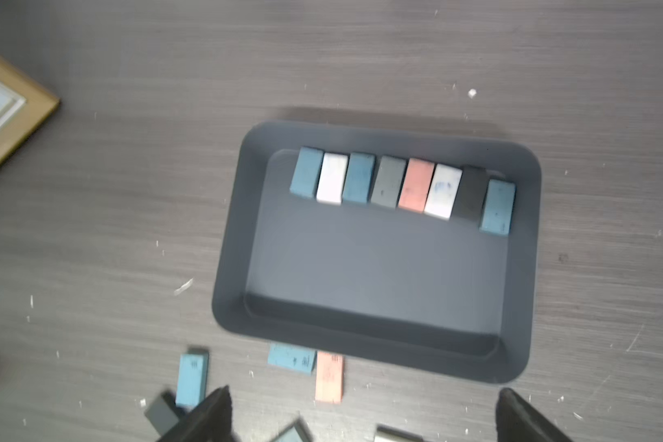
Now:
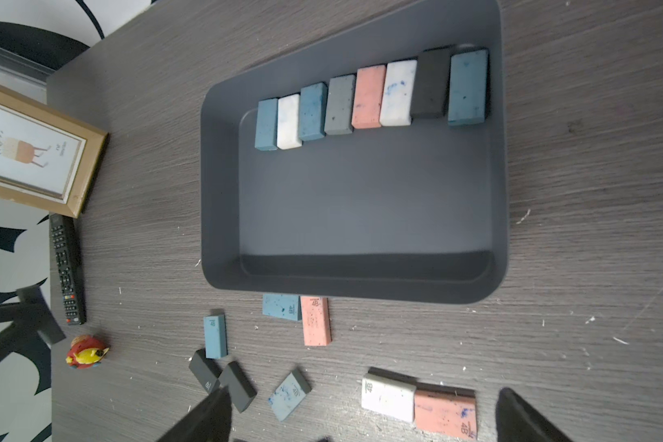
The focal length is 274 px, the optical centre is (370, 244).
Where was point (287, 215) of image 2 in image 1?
[311, 264]
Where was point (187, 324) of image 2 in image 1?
[146, 359]
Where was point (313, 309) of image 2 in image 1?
[332, 364]
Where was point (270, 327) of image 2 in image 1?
[269, 373]
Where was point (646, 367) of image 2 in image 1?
[592, 434]
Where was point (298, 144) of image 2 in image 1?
[338, 202]
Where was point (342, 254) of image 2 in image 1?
[366, 314]
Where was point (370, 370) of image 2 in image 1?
[379, 428]
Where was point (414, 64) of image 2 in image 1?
[459, 173]
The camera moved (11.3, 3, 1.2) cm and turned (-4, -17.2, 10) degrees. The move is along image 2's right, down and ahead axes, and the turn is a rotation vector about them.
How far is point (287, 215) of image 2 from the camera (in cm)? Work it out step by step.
Same point in image 1: (311, 264)
Lens distortion: small
With the camera's turn undone = (311, 264) rotated by (4, 17.2, -10) degrees = (396, 247)
Parallax in x = 396 - 287 = 109 px
Pixels from centre = 396 - 370 = 26 px
Depth = (focal length · move right - pixels from centre · move ahead) / parallax = (274 · 11.3 - 26 · 1.2) / 109 = (3096.2 - 31.2) / 109 = 3065 / 109 = 28.1 cm
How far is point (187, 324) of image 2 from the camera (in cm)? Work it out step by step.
Same point in image 1: (146, 359)
Lens distortion: small, but non-square pixels can throw off triangulation
Estimated depth ≈ 35.7 cm
